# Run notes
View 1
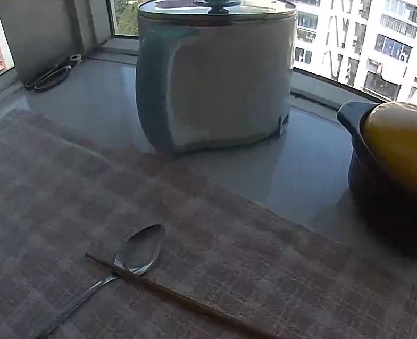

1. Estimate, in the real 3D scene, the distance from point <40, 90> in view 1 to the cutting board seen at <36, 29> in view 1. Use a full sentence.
The real-world distance between point <40, 90> in view 1 and the cutting board seen at <36, 29> in view 1 is approximately 14.0 cm.
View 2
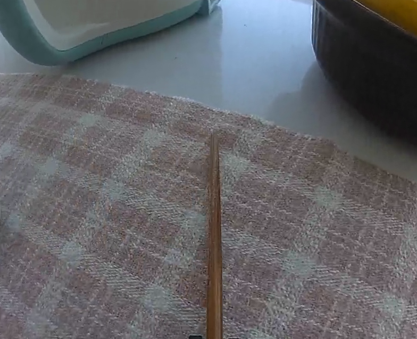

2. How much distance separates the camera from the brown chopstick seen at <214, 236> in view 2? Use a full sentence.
The photo places the brown chopstick seen at <214, 236> in view 2 at a depth of 13.9 cm.
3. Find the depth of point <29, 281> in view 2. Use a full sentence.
The camera is separated from point <29, 281> in view 2 by 13.7 cm.
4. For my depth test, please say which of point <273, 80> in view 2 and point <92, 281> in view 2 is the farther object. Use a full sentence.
Given point <273, 80> in view 2 and point <92, 281> in view 2, the farther one from the lens is point <273, 80> in view 2.
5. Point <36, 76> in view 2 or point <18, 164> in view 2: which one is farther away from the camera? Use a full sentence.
As for point <36, 76> in view 2 and point <18, 164> in view 2, the farther away is point <36, 76> in view 2.
